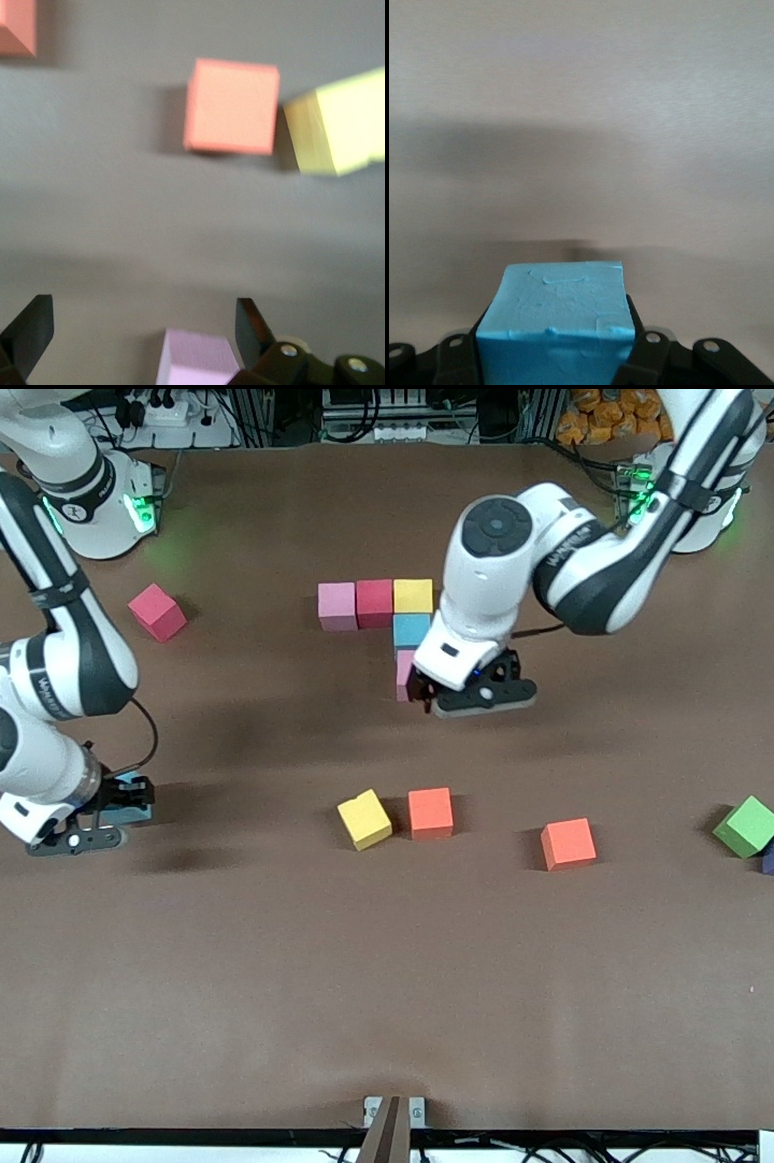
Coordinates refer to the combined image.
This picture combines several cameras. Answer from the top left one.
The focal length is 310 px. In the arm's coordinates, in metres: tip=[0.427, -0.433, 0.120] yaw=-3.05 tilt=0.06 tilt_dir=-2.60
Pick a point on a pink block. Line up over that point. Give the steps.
Pink block: pixel (196, 358)
Spot straight below the gripper: (146, 253)
Offset right in the picture ~ 0.040 m
Offset up in the picture ~ -0.084 m
Picture right, in the arm's axes = (cos(yaw), sin(yaw)) = (cos(-3.05), sin(-3.05)) = (-0.996, -0.091)
Picture up, in the arm's axes = (-sin(yaw), cos(yaw)) = (0.091, -0.996)
Move = offset right * picture right + offset up * picture up = 0.040 * (-0.996, -0.091) + (-0.084) * (0.091, -0.996) = (-0.047, 0.080) m
Target = tip + move = (0.427, -0.433) + (-0.047, 0.080) = (0.380, -0.353) m
Length of the move = sqrt((-0.047)**2 + 0.080**2) = 0.093 m
Lined up before the move (within 0.02 m)? 0.093 >= 0.02, so no
